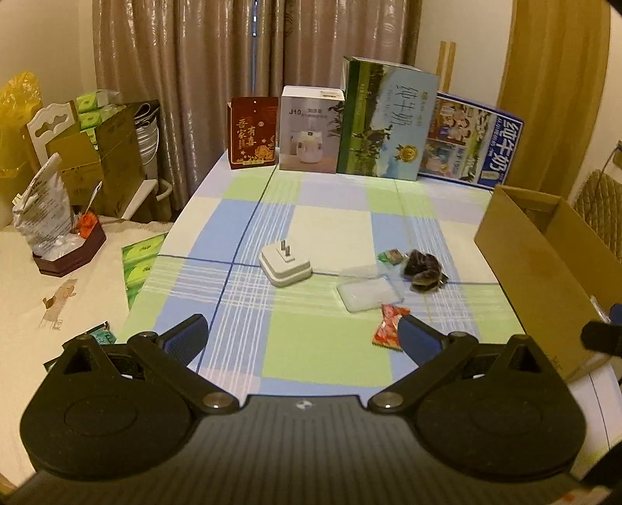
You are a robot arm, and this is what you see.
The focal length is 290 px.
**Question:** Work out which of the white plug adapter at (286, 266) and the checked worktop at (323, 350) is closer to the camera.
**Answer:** checked worktop

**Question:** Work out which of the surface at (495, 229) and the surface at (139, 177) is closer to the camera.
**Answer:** surface at (495, 229)

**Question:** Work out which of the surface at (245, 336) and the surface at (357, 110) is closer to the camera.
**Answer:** surface at (245, 336)

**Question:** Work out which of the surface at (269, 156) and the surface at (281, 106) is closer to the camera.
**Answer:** surface at (281, 106)

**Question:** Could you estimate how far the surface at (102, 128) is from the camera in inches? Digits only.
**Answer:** 32.6

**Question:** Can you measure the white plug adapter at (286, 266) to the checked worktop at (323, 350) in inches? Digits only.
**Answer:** 5.0

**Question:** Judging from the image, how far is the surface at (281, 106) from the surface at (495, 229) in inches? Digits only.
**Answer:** 19.4

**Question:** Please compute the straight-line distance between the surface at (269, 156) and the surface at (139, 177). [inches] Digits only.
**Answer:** 36.5

